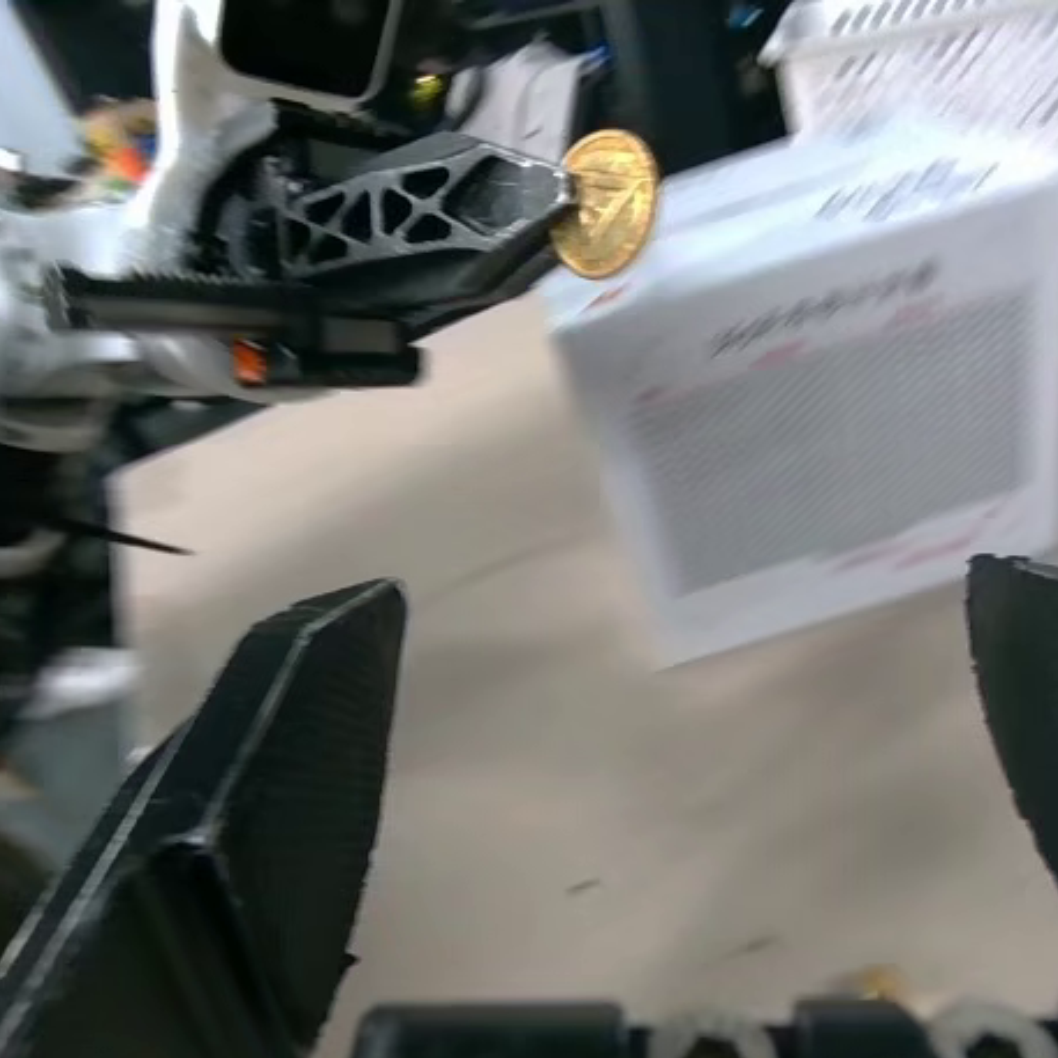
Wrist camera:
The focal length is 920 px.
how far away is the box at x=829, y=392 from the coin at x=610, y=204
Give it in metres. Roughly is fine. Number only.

0.17

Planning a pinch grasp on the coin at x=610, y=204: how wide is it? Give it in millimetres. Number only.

15

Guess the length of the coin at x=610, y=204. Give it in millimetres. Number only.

26

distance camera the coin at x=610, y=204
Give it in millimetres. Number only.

160

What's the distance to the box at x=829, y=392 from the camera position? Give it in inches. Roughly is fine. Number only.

12

